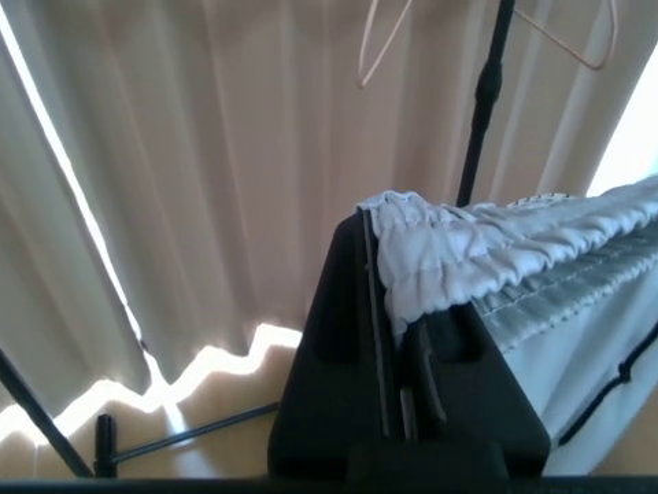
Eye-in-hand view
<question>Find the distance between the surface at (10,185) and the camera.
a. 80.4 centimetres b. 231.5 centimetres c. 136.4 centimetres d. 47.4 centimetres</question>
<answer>a. 80.4 centimetres</answer>
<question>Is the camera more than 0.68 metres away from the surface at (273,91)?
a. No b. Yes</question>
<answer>b. Yes</answer>
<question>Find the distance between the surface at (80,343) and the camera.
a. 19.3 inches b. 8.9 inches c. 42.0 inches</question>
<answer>c. 42.0 inches</answer>
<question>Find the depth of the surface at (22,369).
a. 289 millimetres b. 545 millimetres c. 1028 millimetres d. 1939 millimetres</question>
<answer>c. 1028 millimetres</answer>
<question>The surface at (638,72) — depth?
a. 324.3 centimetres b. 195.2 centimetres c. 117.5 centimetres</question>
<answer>c. 117.5 centimetres</answer>
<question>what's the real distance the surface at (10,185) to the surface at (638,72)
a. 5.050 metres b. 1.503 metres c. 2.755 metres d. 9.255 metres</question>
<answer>b. 1.503 metres</answer>
